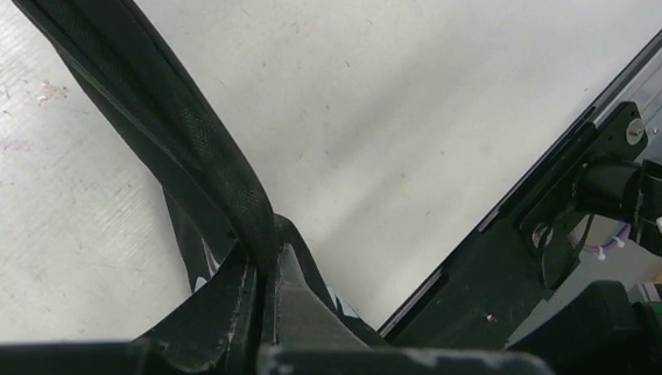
depth from camera for point [247, 190]
Measure in mm.
=> 115 mm.
Looking at this photo, what's the depth of point [430, 306], in mm?
=> 524 mm.
Depth estimate for point [481, 269], please. Measure in mm.
=> 546 mm.
Depth ordering question: point [329, 1] in front of point [396, 136] relative to the camera?
=> Yep.
